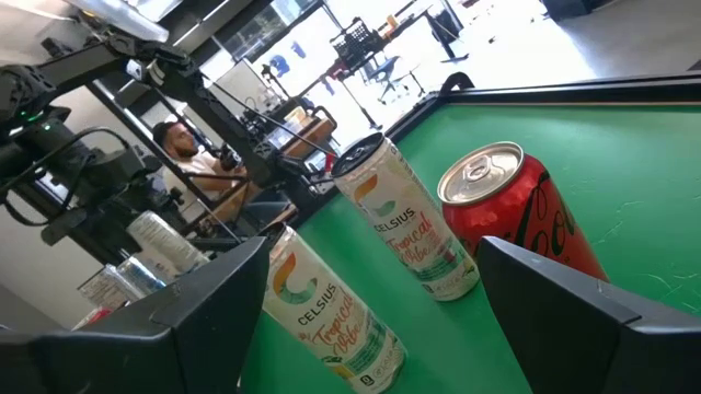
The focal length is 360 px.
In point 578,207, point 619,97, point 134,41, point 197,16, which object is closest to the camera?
point 578,207

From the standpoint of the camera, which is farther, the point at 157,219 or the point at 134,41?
the point at 134,41

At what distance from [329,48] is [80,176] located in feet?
11.449

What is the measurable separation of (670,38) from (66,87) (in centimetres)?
247.8

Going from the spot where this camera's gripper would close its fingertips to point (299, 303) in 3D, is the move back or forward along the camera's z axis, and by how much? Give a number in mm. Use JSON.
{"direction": "forward", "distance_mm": 135}

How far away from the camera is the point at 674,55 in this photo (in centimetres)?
165.6

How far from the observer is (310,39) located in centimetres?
359.2

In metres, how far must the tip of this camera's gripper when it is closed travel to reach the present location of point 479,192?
0.112

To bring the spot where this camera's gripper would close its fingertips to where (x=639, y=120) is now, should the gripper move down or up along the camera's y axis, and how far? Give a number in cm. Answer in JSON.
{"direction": "up", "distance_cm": 9.6}

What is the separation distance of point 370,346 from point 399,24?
3792 millimetres

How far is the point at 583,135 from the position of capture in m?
0.391

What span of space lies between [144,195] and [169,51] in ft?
0.862

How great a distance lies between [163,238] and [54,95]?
0.244 m

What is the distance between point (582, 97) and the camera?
0.430m

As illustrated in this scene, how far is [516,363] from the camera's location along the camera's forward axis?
248 millimetres

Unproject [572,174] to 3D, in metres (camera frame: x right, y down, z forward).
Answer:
(0.224, -0.024, 0.357)

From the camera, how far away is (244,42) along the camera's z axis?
3638 millimetres

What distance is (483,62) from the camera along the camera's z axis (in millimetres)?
3296

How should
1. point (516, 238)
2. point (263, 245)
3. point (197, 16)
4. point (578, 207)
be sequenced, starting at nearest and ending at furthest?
1. point (263, 245)
2. point (516, 238)
3. point (578, 207)
4. point (197, 16)

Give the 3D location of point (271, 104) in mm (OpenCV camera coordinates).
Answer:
(-789, -935, 3537)

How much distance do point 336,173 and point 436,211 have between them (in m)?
0.092

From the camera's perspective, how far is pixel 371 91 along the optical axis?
3.662 m

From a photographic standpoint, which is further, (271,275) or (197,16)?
(197,16)

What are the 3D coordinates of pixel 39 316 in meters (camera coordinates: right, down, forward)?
(-1.976, 0.754, 2.241)

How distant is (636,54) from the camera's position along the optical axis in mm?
1861

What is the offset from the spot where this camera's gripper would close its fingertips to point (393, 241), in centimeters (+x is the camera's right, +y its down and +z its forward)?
(2.6, 1.7, 19.0)

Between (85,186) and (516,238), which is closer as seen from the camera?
(516,238)
